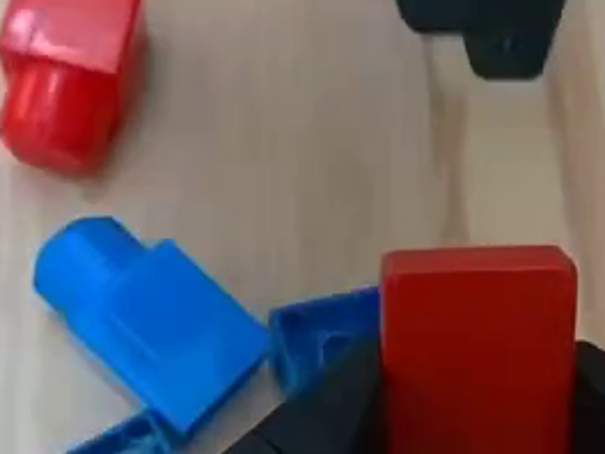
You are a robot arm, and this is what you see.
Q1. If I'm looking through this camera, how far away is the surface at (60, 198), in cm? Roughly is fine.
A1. 22 cm.

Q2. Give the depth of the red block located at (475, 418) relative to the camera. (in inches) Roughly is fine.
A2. 4 in.

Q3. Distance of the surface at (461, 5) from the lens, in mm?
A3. 94 mm.

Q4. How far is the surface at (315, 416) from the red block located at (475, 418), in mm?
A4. 26 mm.

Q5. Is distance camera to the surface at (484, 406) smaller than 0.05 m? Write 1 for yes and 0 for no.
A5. 0

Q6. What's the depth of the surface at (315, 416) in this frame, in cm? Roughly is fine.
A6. 8 cm.

